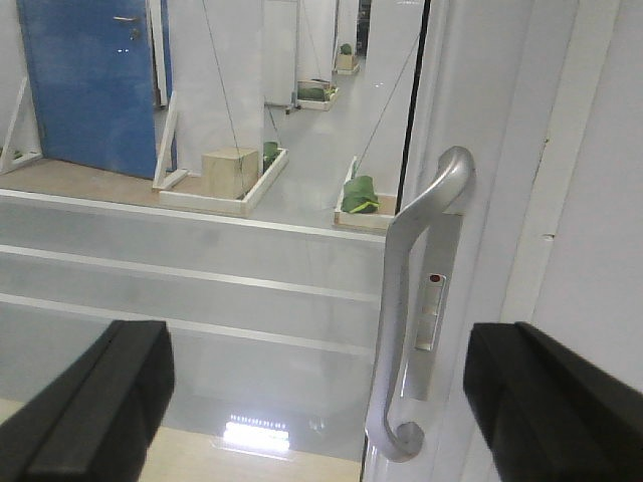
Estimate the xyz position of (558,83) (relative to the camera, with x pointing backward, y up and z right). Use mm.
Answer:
(-379, 105, 178)

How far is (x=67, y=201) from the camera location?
499 millimetres

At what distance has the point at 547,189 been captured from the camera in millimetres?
416

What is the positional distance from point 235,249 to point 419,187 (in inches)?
7.51

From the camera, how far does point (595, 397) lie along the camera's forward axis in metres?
0.086

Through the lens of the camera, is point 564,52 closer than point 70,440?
No

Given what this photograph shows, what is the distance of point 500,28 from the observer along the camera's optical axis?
37.0 cm

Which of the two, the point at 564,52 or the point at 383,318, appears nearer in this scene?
the point at 564,52

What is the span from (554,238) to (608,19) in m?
0.176

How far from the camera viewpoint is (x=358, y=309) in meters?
0.499

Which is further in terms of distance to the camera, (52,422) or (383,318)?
(383,318)

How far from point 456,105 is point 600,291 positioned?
0.689ft

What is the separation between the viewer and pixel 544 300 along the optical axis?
0.454 metres

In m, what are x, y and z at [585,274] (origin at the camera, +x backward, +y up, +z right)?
(-0.436, -0.046, 0.229)

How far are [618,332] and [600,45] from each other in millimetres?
251

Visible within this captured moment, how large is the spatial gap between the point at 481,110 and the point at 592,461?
35.0 centimetres

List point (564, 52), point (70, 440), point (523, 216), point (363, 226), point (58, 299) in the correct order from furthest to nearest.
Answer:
point (58, 299) → point (363, 226) → point (523, 216) → point (564, 52) → point (70, 440)

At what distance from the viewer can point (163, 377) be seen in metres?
0.111

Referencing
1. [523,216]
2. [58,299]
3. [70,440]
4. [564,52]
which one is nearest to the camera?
[70,440]

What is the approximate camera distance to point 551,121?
0.392m

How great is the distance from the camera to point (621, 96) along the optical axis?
1.236ft

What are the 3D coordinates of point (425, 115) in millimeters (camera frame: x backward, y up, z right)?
(-400, 85, 83)

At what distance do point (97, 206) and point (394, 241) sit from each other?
29.8 centimetres
